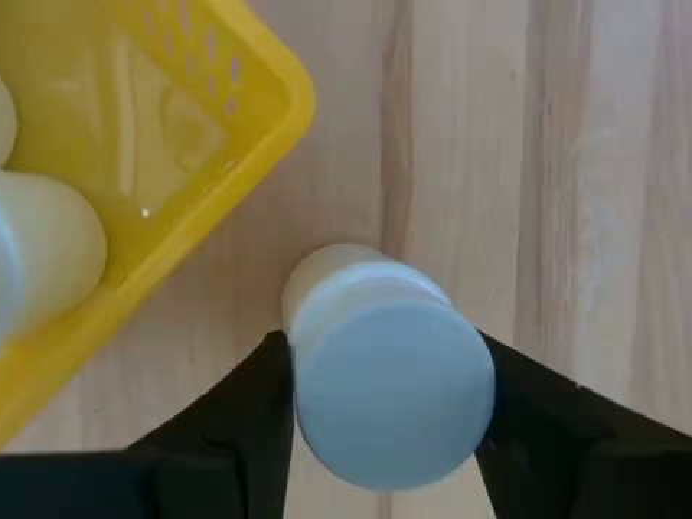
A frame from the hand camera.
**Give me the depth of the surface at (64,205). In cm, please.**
11.2 centimetres

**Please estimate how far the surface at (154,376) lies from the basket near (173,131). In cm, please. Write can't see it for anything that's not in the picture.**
7.7 centimetres

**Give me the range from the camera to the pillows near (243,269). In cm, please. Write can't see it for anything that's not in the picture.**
can't see it

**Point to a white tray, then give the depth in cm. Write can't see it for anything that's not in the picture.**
can't see it

